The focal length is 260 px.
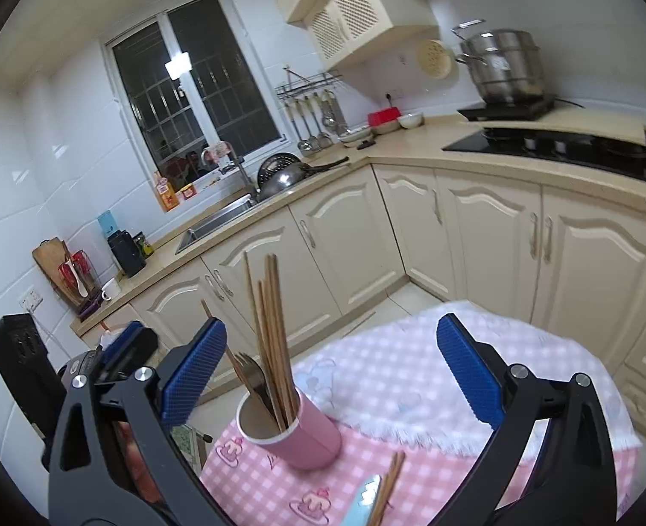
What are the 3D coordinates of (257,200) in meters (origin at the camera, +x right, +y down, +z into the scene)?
(-0.329, -0.307, 1.269)

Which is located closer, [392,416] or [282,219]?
[392,416]

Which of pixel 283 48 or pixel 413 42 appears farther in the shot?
pixel 283 48

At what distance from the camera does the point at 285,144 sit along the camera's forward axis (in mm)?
1551

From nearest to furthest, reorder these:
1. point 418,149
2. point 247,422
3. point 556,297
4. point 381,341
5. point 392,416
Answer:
point 247,422, point 392,416, point 381,341, point 556,297, point 418,149

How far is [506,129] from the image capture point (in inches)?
23.38

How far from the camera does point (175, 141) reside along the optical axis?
1323 millimetres

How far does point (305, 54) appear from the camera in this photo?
1.301 meters

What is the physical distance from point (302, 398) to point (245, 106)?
1.674 metres

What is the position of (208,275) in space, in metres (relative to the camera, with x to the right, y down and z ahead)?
(-0.488, 0.059, 1.049)

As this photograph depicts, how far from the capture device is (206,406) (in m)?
1.256

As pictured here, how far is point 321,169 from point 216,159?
1.823 ft

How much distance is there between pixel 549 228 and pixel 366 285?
99.0 centimetres

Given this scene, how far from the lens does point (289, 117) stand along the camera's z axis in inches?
56.96

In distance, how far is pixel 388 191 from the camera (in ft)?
3.751

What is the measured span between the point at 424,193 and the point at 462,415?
2.748 ft

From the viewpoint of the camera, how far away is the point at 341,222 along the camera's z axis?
119.3 centimetres

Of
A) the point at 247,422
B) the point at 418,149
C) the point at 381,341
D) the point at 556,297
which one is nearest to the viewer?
the point at 247,422

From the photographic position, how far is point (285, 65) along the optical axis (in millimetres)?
1297

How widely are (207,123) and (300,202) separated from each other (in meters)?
0.902

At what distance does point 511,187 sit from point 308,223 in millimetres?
817

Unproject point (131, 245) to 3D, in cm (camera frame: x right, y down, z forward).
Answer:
(-97.8, -6.7, 108.3)

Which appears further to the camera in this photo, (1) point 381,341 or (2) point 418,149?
(2) point 418,149
